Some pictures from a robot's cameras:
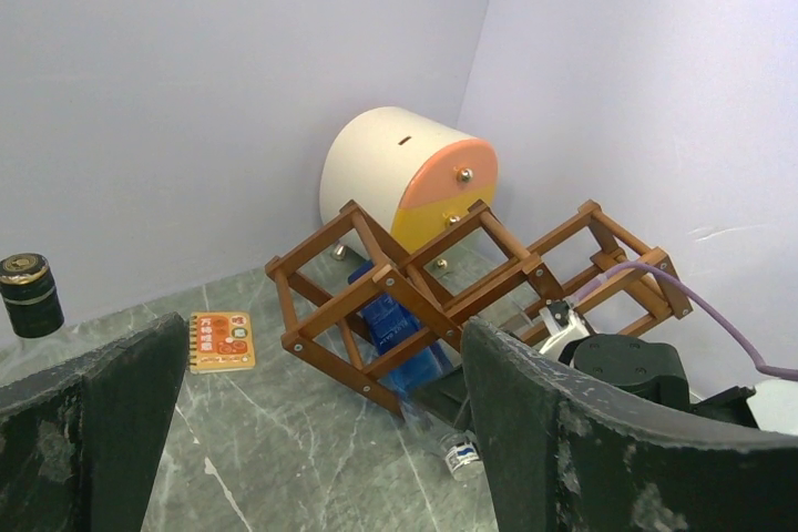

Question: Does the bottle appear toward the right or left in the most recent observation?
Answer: Left.

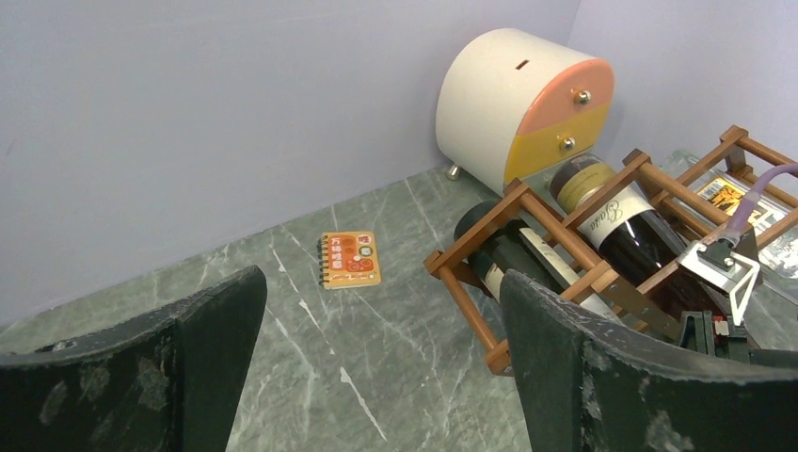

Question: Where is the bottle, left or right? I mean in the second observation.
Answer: Right.

